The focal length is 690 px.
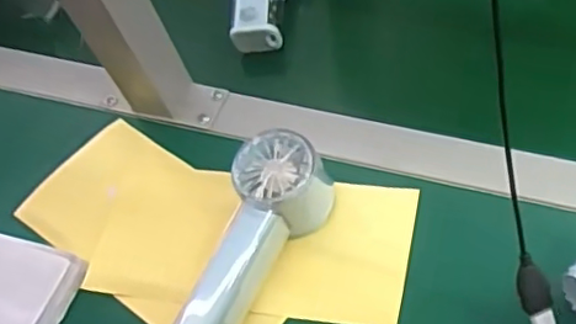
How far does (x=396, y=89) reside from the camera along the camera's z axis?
1.02 m

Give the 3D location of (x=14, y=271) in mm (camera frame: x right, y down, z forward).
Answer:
(-181, 76, 512)

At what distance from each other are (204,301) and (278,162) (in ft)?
0.33

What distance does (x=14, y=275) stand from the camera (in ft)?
1.68

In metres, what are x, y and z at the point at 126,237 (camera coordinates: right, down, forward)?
(-0.112, 0.055, 0.530)

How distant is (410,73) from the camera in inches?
39.17

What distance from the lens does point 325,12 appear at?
962mm

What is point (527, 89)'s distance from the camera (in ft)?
2.98

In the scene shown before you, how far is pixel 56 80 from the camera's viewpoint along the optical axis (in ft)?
3.04

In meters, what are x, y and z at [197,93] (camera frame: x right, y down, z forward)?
(-0.068, -0.054, 0.580)

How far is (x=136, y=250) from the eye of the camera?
20.68 inches

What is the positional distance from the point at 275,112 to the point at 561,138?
50.5cm

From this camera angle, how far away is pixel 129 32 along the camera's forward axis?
51.0 cm

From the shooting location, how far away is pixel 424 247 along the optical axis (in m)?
0.46
